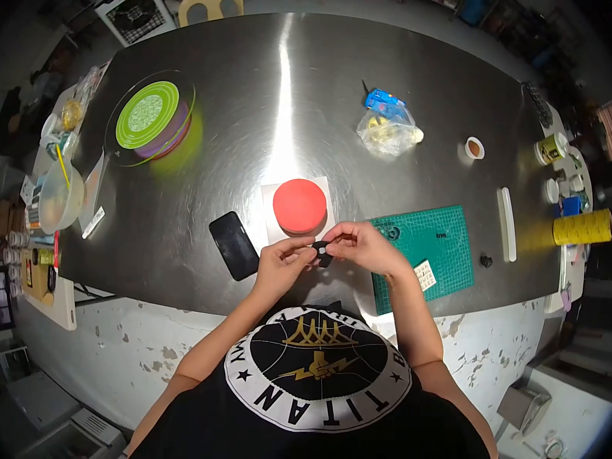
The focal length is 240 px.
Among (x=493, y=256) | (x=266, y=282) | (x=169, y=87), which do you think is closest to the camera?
(x=266, y=282)

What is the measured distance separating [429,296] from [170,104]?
0.801 metres

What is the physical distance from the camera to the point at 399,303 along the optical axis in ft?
1.078

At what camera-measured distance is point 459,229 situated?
53.2 cm

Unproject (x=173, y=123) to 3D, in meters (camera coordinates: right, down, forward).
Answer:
(-0.370, -0.302, 0.535)

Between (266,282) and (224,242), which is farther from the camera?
(224,242)

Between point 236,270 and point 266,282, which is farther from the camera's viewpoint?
point 236,270

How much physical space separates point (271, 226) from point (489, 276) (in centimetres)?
62.9

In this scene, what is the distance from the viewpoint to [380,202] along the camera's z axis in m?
0.536

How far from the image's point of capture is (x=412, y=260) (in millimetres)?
524

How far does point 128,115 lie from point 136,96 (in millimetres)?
57

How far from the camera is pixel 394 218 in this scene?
53.0 cm

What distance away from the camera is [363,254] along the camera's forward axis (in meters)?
0.325

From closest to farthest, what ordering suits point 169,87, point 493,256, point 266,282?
1. point 266,282
2. point 169,87
3. point 493,256

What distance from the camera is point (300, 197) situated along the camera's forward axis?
47.0cm

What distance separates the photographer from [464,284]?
0.514 metres

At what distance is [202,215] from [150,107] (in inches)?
13.16

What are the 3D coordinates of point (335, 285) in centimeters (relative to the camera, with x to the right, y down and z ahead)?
(6.7, 12.4, 50.9)

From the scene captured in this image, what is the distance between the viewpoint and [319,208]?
476 mm

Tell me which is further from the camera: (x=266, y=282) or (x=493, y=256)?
(x=493, y=256)

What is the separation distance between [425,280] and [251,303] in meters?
0.417

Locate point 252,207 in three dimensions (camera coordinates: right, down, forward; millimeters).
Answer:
(-123, -52, 528)

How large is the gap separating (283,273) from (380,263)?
0.455 feet
